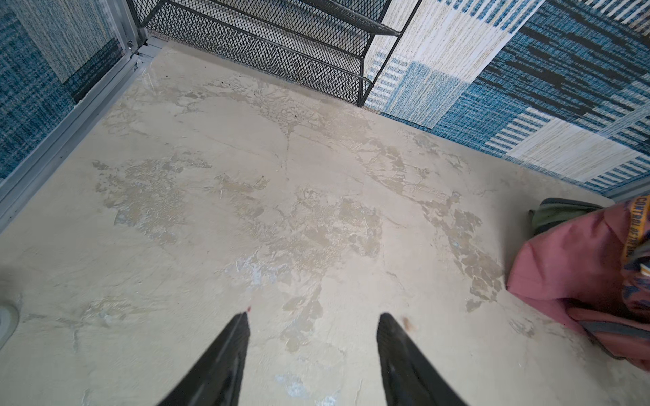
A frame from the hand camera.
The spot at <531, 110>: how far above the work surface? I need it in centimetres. 9.8 centimetres.
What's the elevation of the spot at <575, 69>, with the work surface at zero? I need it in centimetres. 17.8 centimetres.
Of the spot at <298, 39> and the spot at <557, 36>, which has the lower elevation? The spot at <298, 39>.
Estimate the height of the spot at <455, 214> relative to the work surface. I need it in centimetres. 0.0 centimetres.
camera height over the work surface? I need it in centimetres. 29.2 centimetres.
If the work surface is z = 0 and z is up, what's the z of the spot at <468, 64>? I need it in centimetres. 12.7 centimetres.
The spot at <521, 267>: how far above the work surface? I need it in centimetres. 2.5 centimetres.
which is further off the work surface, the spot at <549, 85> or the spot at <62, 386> The spot at <549, 85>.
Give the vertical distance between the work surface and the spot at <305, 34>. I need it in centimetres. 8.6 centimetres.
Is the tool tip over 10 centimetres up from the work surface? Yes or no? Yes.
